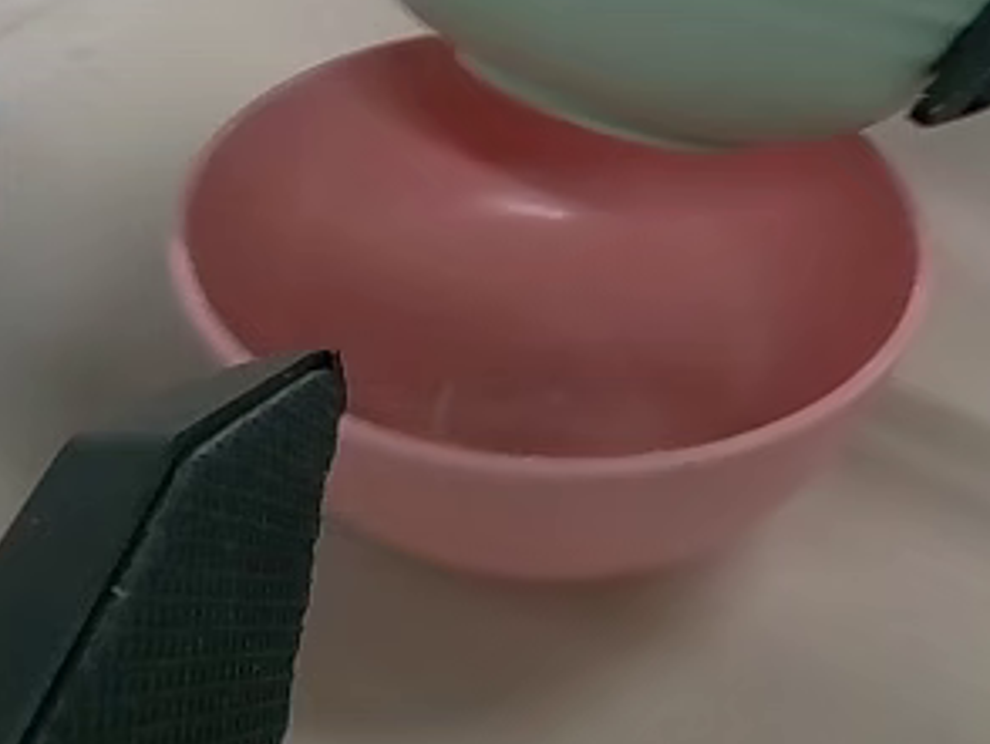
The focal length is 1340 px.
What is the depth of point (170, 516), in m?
0.07
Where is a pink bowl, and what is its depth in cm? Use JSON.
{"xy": [614, 345], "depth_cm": 28.1}
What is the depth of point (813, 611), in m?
0.24
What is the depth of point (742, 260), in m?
0.28
